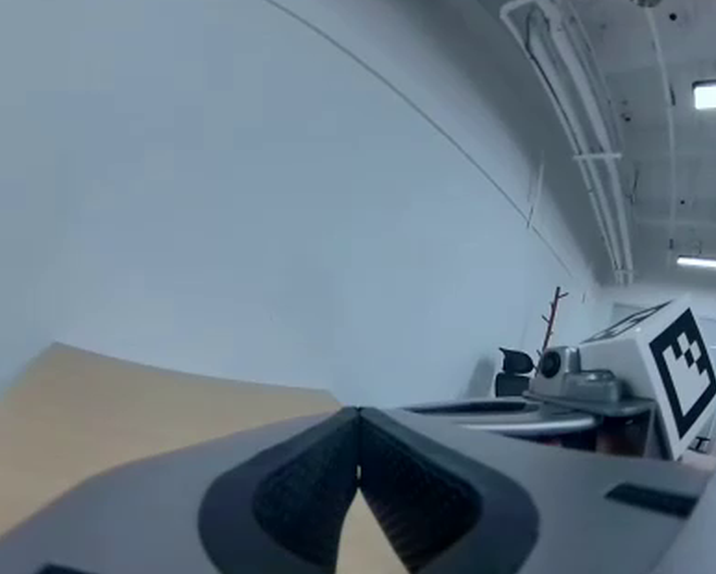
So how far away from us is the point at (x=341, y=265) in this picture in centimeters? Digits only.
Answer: 106.6
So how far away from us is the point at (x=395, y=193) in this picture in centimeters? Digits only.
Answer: 115.6
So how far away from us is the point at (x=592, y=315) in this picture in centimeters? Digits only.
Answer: 385.0
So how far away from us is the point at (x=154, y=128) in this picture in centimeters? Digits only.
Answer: 63.0
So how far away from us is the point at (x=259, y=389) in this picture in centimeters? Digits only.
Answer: 90.8
